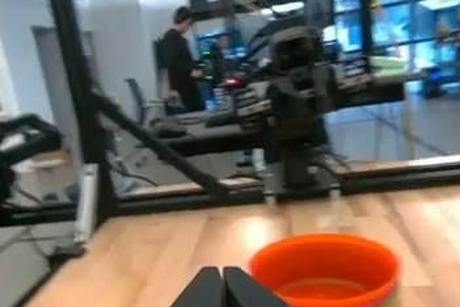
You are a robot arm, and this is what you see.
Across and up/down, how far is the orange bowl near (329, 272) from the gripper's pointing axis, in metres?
right by 0.120 m / down by 0.136 m
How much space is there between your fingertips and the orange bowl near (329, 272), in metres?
approximately 0.309 m
